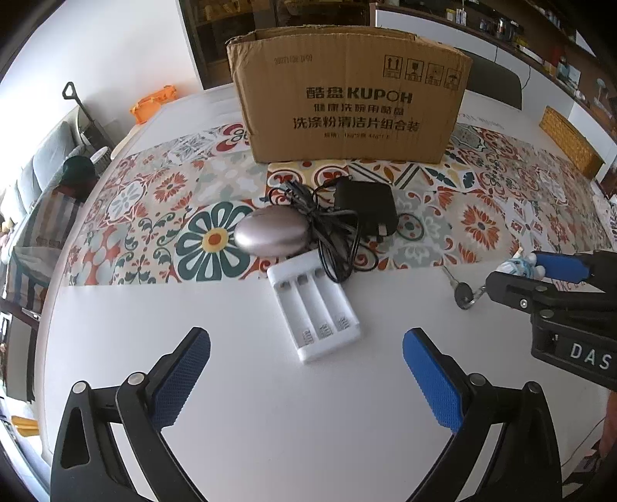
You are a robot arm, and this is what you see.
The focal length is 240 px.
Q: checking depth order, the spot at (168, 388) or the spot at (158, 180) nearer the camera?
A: The spot at (168, 388)
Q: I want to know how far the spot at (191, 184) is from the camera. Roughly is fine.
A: ~26cm
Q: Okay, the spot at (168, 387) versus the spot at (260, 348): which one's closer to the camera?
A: The spot at (168, 387)
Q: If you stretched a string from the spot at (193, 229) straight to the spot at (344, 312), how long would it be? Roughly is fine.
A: ~17cm
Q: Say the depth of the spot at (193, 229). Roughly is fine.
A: ~22cm
